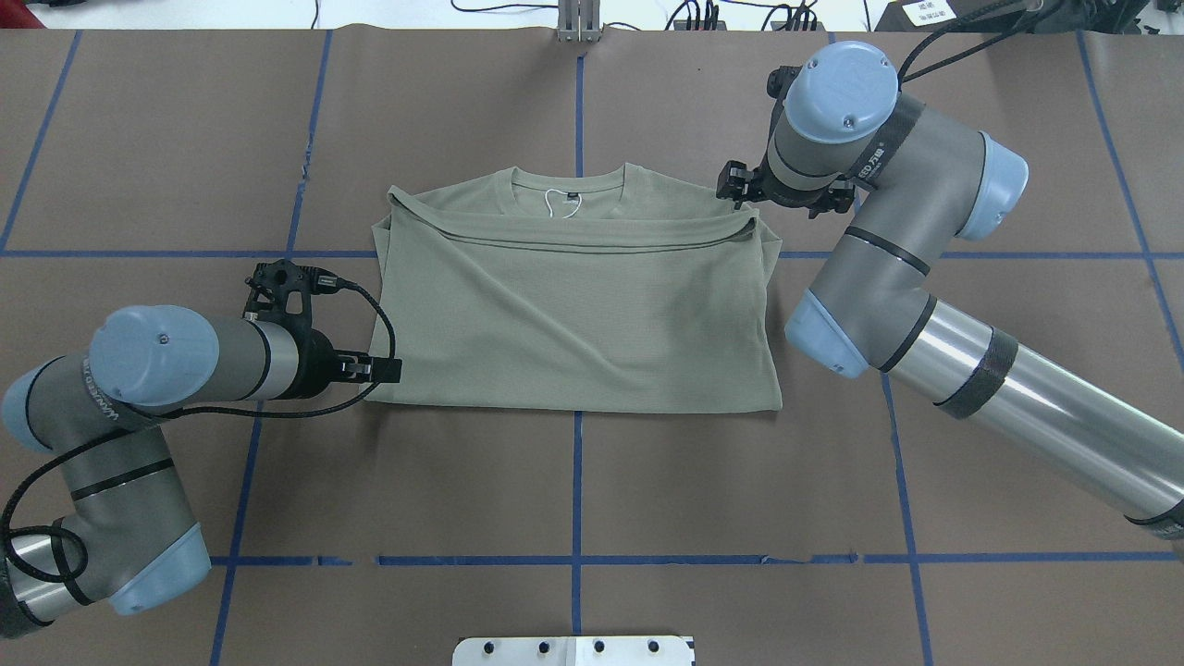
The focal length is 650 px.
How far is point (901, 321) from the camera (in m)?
0.514
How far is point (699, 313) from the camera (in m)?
0.848
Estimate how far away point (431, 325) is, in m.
0.845
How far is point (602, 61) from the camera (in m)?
1.023
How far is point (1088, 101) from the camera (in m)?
1.003
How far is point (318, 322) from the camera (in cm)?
85.9
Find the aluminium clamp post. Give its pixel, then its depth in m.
(578, 19), 0.990 m
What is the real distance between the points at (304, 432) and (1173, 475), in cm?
85.1
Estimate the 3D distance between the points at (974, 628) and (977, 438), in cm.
22.3
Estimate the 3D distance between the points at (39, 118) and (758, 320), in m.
1.098
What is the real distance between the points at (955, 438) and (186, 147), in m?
1.137
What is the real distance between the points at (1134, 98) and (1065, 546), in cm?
72.2
